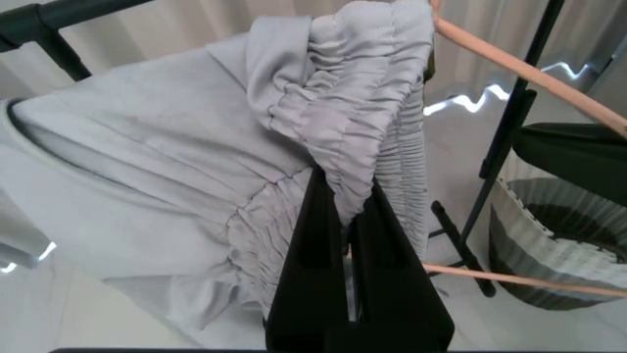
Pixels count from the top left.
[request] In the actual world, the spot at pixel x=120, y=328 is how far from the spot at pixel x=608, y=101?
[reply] about 2.30 m
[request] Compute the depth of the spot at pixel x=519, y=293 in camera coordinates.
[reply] about 1.05 m
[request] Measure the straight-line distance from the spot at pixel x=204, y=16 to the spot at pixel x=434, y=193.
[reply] about 1.14 m
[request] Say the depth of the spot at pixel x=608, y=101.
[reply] about 1.37 m
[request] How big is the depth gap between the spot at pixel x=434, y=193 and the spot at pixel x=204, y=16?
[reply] about 0.32 m
